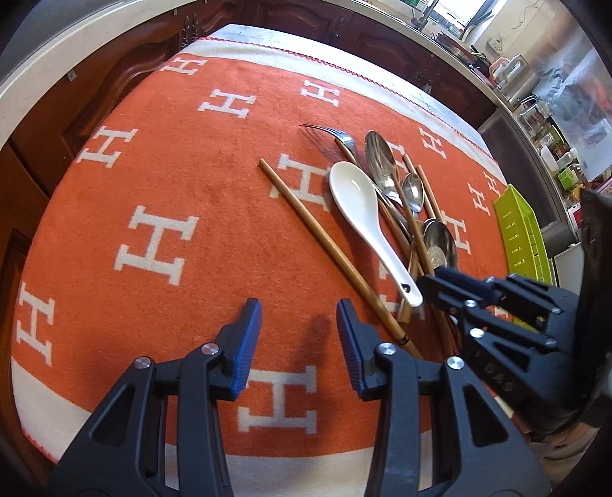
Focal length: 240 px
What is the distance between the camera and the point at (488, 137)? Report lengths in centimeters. 74.2 centimeters.
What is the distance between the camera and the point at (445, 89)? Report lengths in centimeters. 70.9 centimeters.
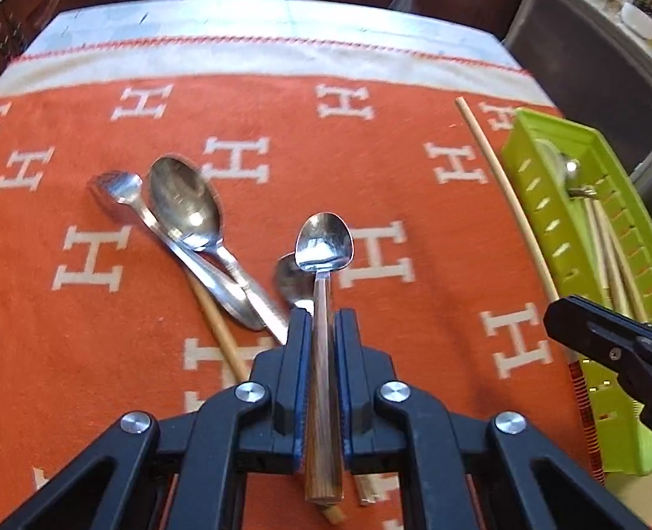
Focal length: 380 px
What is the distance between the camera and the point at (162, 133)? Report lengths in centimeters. 25.3 centimeters.
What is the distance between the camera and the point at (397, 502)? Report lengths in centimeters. 16.3 centimeters.
